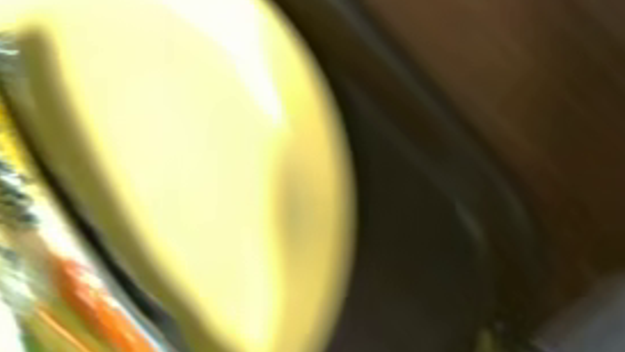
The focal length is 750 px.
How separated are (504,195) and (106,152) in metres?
0.133

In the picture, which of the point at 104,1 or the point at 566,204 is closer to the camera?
the point at 104,1

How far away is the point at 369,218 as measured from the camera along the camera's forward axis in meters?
0.258

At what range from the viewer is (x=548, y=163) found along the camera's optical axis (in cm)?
27.7

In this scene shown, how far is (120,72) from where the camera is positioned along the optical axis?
23.5cm

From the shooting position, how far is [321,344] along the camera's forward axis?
0.250 meters

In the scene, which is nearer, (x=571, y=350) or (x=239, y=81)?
(x=239, y=81)

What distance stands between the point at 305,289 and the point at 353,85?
7.2 centimetres

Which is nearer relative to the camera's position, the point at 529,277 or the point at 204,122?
the point at 204,122

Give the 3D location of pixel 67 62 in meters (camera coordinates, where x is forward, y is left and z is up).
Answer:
(0.231, 0.079, 0.037)

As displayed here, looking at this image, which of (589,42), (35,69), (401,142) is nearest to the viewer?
(35,69)

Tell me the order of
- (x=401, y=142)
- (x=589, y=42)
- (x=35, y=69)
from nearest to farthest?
(x=35, y=69)
(x=401, y=142)
(x=589, y=42)

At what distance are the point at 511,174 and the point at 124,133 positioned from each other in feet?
0.432

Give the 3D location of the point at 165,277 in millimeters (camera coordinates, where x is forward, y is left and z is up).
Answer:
(234, 47, -32)

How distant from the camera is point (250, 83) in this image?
0.242 meters

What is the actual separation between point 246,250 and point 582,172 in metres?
0.122

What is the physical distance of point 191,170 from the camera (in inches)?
9.44

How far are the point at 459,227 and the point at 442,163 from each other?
0.072 feet

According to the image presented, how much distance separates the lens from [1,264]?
215 millimetres

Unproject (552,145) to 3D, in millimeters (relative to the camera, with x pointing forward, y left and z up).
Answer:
(278, -80, 11)

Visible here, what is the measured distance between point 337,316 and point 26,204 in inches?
4.20

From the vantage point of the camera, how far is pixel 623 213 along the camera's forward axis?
0.283 meters

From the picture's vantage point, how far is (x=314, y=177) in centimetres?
23.7
